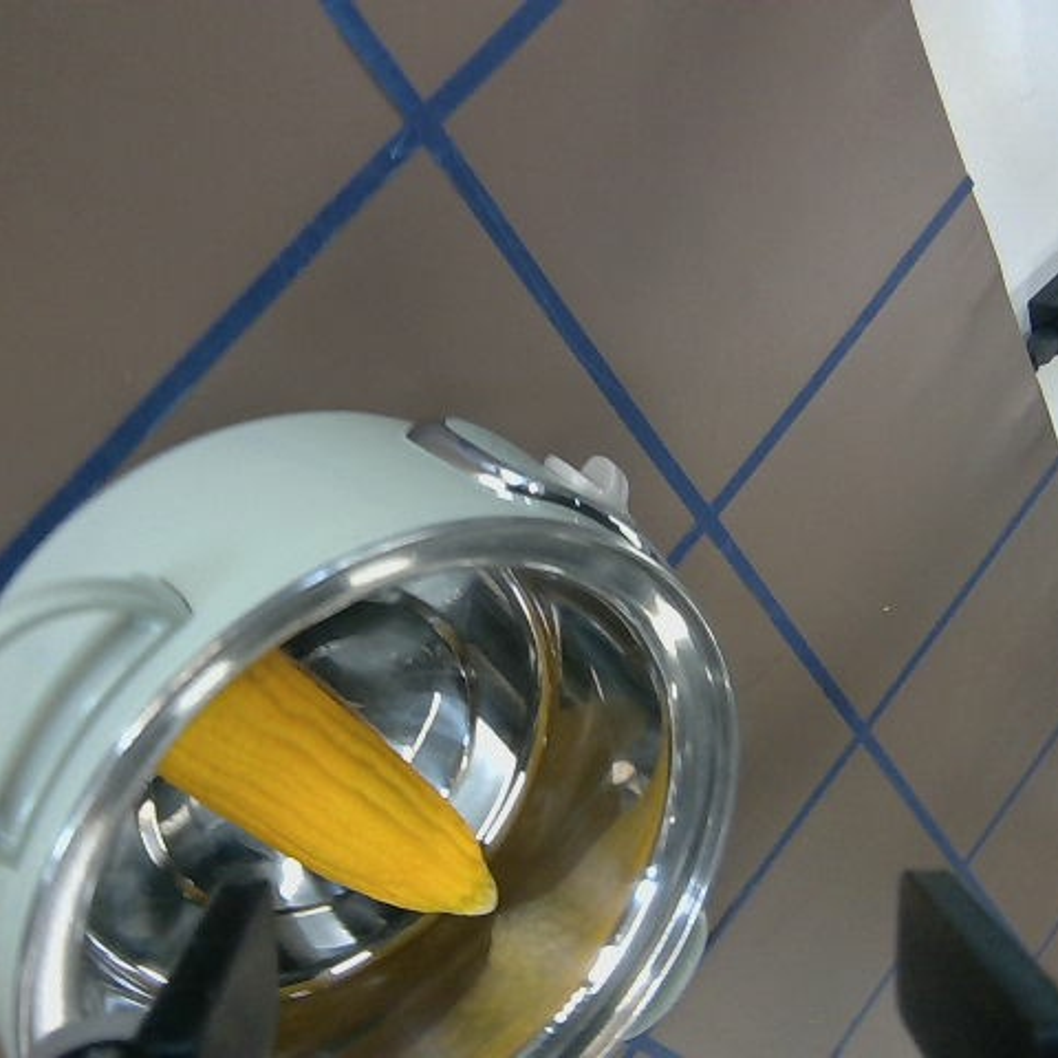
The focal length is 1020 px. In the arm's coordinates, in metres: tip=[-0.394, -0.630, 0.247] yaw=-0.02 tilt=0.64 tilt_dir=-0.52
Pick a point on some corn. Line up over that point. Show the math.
Corn: at (278, 759)
Where the gripper would land: (305, 631)
Error right in the picture ≈ 0.004 m
Error up in the picture ≈ -0.064 m
Picture right, in the arm's axes = (cos(yaw), sin(yaw)) = (cos(-0.02), sin(-0.02)) = (1.000, -0.020)
Picture up, in the arm's axes = (-sin(yaw), cos(yaw)) = (0.020, 1.000)
Move = error right × picture right + error up × picture up = 0.004 × (1.000, -0.020) + (-0.064) × (0.020, 1.000) = (0.003, -0.064) m
New position = tip + move = (-0.394, -0.630) + (0.003, -0.064) = (-0.391, -0.694) m
Distance to move = √(0.003² + (-0.064)²) = 0.064 m
Lined up before moving (within 0.02 m)? 0.064 ≥ 0.02, so no
